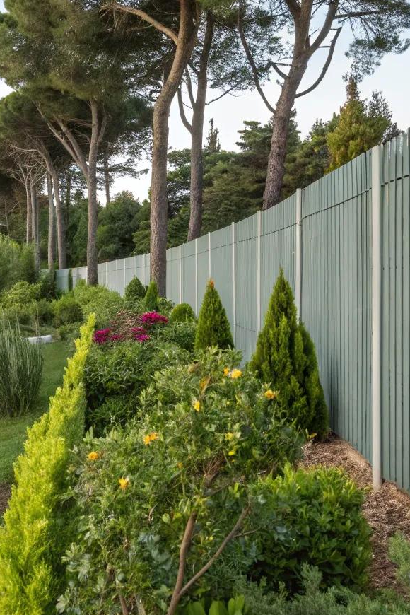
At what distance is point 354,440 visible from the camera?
5.45 meters

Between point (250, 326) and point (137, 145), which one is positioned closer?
point (250, 326)

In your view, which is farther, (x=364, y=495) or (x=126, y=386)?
(x=126, y=386)

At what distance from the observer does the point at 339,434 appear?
19.6 ft

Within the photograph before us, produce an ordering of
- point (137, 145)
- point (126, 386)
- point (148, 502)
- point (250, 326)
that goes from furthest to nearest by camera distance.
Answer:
point (137, 145) → point (250, 326) → point (126, 386) → point (148, 502)

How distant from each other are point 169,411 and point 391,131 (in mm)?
24754

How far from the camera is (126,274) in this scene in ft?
81.1

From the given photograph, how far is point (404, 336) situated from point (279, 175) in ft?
33.1

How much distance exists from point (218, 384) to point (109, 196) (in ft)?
157

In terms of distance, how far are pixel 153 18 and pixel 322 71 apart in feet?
14.9

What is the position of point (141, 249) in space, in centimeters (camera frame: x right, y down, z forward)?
(-399, -366, 3898)

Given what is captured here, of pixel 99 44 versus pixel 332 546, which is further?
pixel 99 44

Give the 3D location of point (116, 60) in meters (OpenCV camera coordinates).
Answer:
(-2.54, -7.14, 17.47)

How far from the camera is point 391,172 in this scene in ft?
14.0

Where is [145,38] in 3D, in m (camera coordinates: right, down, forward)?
(-1.65, -7.61, 17.12)

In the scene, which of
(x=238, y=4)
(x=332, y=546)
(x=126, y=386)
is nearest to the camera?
(x=332, y=546)

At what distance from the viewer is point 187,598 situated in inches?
88.2

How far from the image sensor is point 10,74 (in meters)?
20.4

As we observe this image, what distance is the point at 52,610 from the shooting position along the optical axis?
2.26 metres

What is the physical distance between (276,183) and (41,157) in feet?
80.4

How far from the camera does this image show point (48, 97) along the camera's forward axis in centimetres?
2451

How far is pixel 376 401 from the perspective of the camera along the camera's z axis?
463cm

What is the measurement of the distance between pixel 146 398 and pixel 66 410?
5.11 ft
